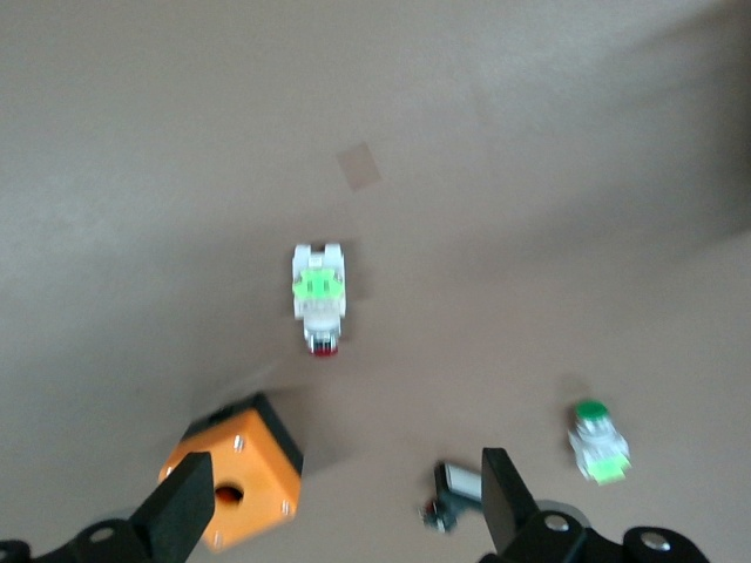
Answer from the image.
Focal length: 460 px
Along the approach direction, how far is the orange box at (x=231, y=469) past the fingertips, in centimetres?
15.0 cm
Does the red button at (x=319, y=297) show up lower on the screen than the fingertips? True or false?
false
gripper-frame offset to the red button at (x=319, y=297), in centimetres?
left: 3.3 cm, up: 4.0 cm, forward: 16.7 cm
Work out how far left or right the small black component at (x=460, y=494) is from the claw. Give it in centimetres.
right: 7.8 cm
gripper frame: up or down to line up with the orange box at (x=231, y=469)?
down
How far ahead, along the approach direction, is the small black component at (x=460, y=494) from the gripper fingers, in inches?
8.0 in
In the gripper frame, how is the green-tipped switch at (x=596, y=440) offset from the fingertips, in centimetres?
right: 19.3 cm, down: 8.6 cm, forward: 20.9 cm
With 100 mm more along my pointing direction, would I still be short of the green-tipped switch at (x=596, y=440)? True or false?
true
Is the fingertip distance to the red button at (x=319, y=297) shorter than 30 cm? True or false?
true
